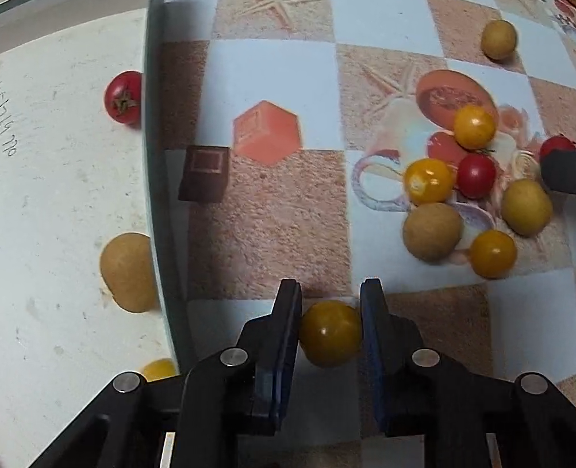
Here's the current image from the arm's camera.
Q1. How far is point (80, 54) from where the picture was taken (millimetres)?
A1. roughly 151 millimetres

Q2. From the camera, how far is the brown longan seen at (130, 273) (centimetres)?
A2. roughly 11.3 centimetres

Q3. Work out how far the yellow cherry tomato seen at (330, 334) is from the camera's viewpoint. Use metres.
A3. roughly 0.112 metres

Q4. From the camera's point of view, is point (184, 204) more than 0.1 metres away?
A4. yes

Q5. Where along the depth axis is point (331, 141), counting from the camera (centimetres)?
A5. roughly 15.5 centimetres

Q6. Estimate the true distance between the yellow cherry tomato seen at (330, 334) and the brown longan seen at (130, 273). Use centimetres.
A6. roughly 7.0 centimetres

